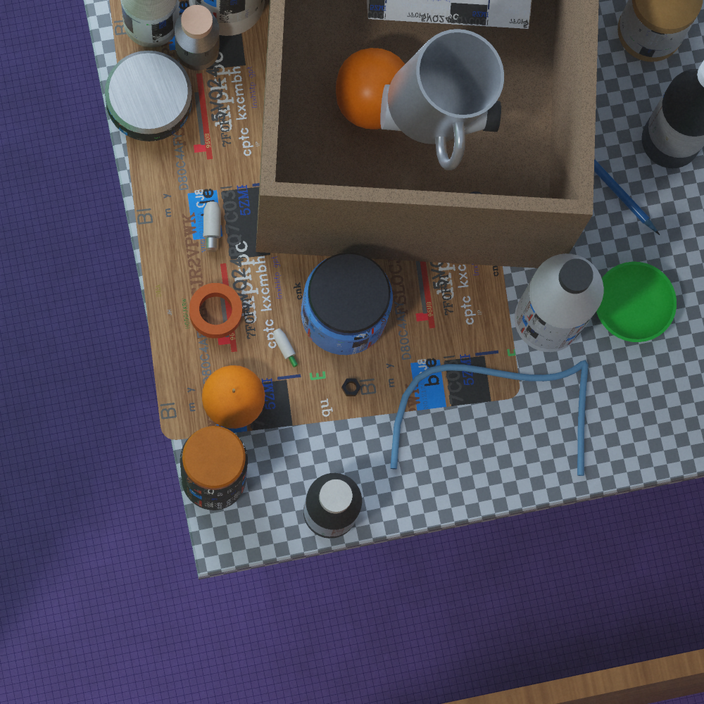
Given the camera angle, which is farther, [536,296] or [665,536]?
[665,536]

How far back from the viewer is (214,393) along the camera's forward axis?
2.367 metres

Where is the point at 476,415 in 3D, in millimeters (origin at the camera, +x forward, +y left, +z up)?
(2430, -121, -61)

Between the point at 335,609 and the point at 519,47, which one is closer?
the point at 519,47

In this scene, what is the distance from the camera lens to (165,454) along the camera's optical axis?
3.152 m

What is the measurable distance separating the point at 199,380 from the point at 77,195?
33.34 inches

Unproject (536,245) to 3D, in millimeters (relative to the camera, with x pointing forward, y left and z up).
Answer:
(2369, -175, 101)

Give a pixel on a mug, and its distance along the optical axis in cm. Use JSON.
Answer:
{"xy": [445, 91], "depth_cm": 236.9}

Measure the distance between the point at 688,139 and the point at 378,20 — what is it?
1.118 ft

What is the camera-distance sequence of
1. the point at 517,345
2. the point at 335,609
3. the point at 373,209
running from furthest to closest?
the point at 335,609
the point at 517,345
the point at 373,209

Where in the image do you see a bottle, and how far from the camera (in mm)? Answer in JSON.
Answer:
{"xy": [197, 38], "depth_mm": 2403}

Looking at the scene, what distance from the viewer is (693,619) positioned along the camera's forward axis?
123.96 inches

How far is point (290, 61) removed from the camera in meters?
2.485

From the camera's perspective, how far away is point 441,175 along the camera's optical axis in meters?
2.471

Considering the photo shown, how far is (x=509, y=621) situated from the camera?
10.286 feet

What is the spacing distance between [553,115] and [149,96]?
39.9cm

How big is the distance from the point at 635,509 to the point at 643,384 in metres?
0.749

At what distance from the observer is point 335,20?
2496 mm

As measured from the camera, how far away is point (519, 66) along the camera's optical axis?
249.7cm
